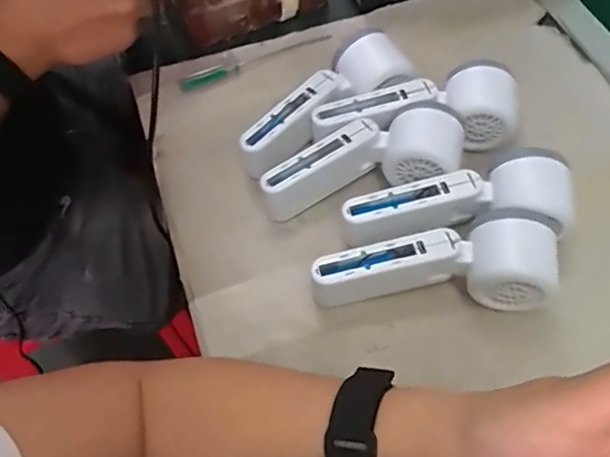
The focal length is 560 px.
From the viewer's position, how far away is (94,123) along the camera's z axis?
67.9 cm

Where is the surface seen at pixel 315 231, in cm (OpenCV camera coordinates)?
(0.8, 0.2, 43.5)

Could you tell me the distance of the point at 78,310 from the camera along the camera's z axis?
60.2cm

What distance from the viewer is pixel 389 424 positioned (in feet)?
0.902

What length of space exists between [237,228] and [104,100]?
1.263 feet

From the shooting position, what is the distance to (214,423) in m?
0.301

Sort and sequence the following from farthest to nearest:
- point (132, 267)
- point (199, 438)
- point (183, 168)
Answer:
point (132, 267) > point (183, 168) > point (199, 438)

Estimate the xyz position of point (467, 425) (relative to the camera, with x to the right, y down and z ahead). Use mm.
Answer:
(74, 90, 257)

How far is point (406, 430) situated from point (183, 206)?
26.8 cm

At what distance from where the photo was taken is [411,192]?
16.19 inches

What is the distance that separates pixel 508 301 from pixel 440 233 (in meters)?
0.066

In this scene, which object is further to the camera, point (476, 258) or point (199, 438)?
point (476, 258)

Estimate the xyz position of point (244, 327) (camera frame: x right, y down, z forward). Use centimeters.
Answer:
(-4.3, 7.0, 40.2)

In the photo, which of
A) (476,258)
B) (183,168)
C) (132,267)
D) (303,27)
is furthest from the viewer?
(132,267)

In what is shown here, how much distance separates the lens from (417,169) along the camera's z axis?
0.422 meters

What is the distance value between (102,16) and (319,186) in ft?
0.686

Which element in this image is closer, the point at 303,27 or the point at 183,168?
the point at 183,168

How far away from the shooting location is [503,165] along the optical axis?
1.351 ft

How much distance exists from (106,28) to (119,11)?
0.017 m

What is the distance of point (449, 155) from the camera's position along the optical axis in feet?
1.364

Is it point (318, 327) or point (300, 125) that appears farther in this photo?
point (300, 125)

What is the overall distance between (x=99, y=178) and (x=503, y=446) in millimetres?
534

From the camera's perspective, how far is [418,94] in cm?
45.4
